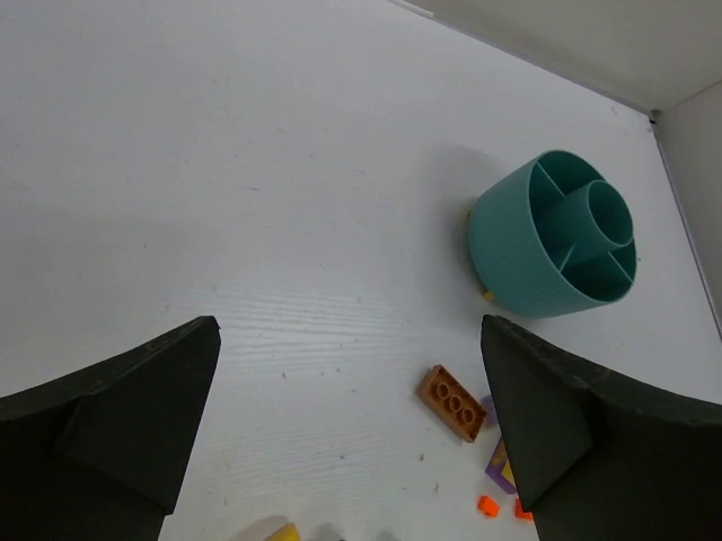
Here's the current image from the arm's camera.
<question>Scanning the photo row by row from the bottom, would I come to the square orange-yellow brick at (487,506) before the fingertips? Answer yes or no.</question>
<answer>yes</answer>
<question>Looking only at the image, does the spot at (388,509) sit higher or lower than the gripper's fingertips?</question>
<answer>lower</answer>
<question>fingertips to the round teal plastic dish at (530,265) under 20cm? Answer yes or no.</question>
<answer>no</answer>
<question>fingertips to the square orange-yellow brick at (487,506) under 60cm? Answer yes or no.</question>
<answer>yes</answer>
